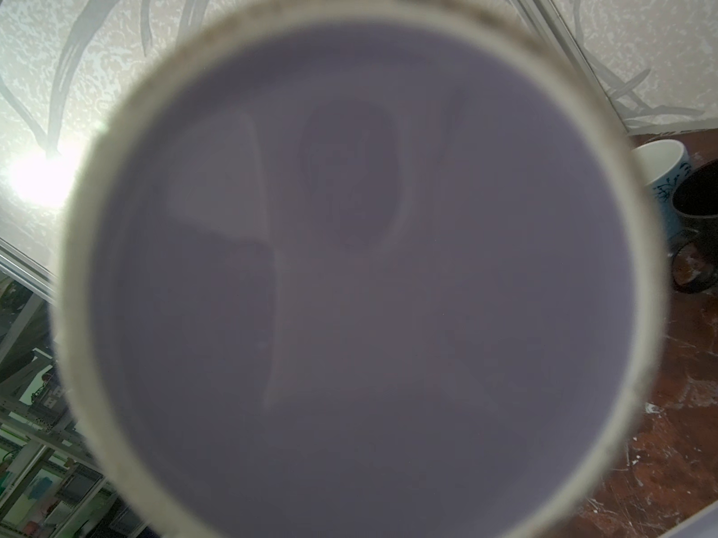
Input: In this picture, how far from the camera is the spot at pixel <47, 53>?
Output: Depth: 52.9 cm.
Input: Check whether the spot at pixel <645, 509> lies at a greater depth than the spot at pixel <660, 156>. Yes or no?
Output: no
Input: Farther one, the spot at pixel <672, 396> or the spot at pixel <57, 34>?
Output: The spot at pixel <57, 34>.
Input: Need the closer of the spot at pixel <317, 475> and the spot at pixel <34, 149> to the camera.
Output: The spot at pixel <317, 475> is nearer.
